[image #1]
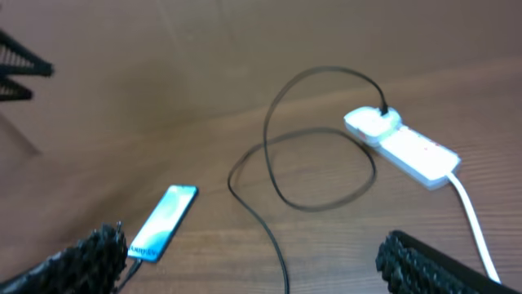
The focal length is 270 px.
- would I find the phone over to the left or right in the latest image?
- left
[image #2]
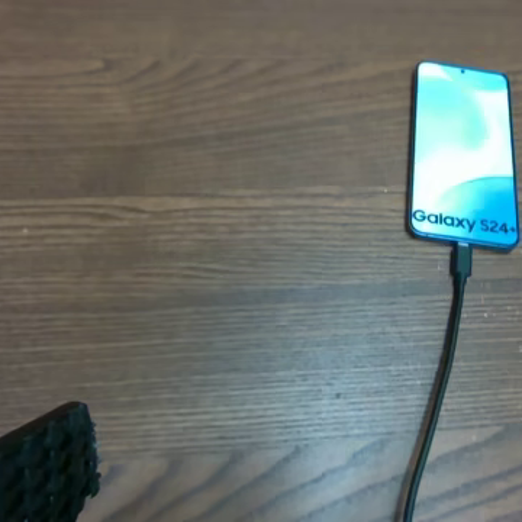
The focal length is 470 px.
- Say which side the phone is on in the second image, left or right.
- right
